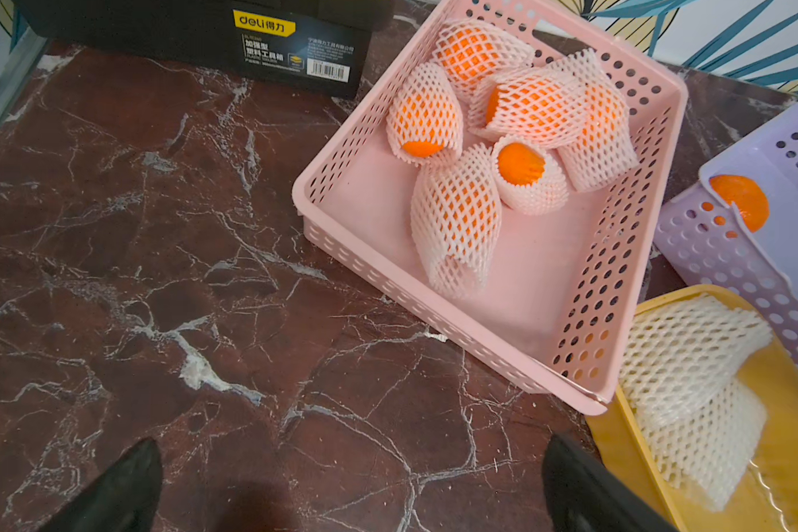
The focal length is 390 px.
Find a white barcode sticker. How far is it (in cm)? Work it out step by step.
Position in the image: (320, 68)
Endpoints: (307, 66), (348, 74)
Size in the image = sqrt((348 - 307)^2 + (74 - 66)^2) = 42 px
Physical size: about 4.1 cm
Distance from the camera = focal length * physical size / size in the image = 390 * 4.1 / 42 = 38.1 cm
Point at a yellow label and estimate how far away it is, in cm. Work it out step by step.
Position in the image: (255, 22)
Endpoints: (235, 18), (295, 30)
Size in the image = sqrt((295 - 235)^2 + (30 - 18)^2) = 61 px
Physical size: about 5.3 cm
Distance from the camera = focal length * physical size / size in the image = 390 * 5.3 / 61 = 33.9 cm
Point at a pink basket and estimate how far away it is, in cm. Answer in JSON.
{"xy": [542, 326], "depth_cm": 35.3}
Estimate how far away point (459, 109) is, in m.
0.369
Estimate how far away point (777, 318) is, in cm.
33.2
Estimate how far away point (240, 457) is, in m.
0.282
